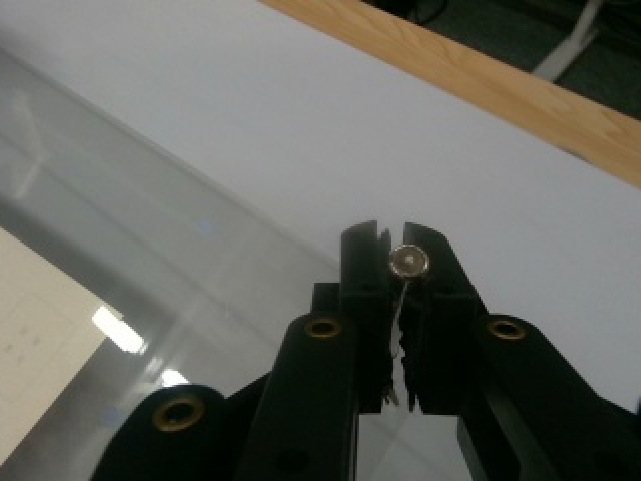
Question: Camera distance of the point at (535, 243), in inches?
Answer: About 8.1 inches.

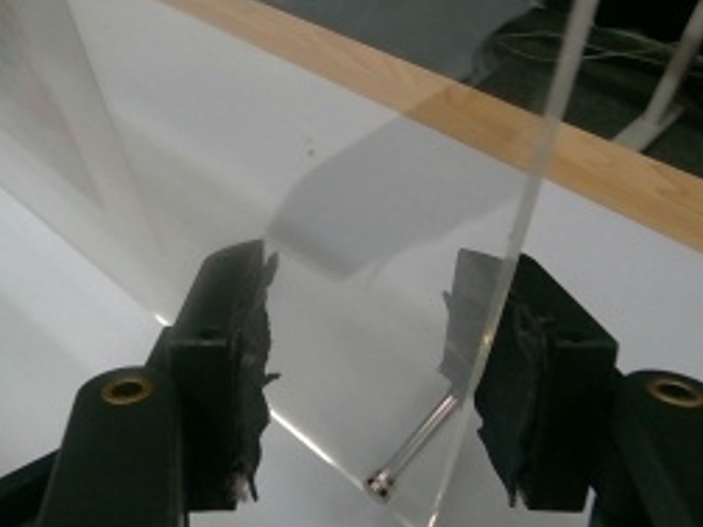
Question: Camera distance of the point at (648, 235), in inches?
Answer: About 10.2 inches.

